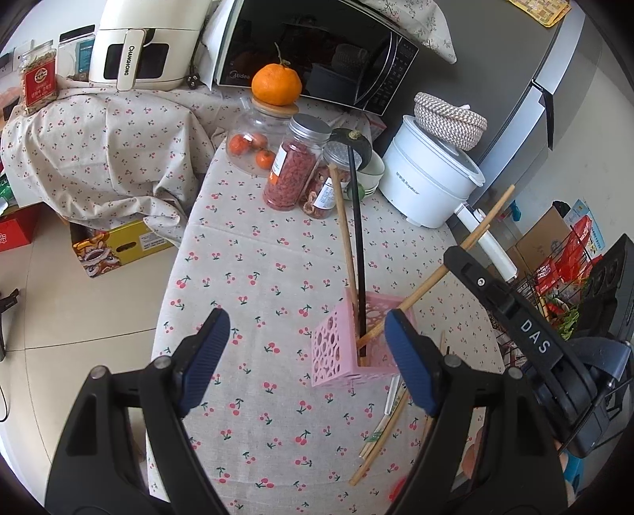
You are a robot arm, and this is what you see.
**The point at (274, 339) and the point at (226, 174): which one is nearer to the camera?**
the point at (274, 339)

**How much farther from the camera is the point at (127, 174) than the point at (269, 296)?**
about 10.6 centimetres

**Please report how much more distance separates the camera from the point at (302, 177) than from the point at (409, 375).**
about 25.7 centimetres

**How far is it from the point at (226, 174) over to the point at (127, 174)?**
about 23.9 centimetres

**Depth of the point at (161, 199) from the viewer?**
about 48.0 centimetres

